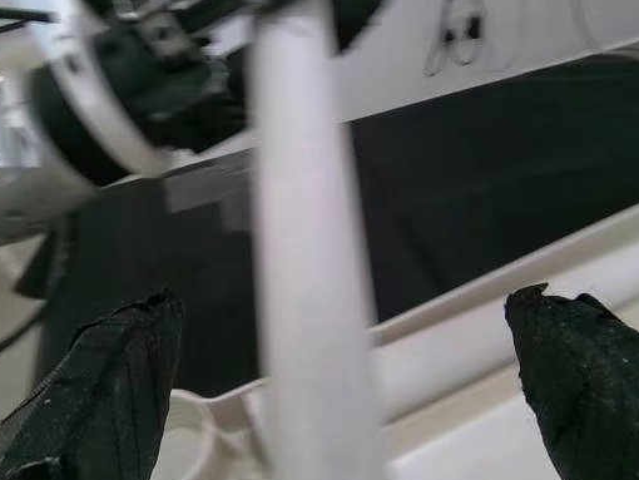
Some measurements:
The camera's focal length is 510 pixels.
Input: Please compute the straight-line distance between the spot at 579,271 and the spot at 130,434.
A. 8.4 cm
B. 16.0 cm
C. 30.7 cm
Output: C
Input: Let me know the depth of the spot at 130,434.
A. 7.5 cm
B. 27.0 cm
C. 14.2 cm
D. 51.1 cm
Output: A
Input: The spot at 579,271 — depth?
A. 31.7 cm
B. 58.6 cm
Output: A
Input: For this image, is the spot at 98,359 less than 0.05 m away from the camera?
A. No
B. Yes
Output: A
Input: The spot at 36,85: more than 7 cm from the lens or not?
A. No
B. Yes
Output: B
